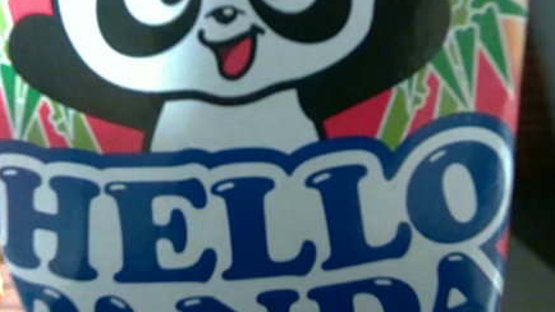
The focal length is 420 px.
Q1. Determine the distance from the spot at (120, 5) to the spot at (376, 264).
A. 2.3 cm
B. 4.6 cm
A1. B. 4.6 cm

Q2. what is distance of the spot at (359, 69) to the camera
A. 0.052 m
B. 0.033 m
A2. A. 0.052 m

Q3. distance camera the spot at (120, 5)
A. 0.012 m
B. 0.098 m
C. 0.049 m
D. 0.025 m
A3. C. 0.049 m

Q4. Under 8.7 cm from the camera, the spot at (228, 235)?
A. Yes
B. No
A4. A. Yes

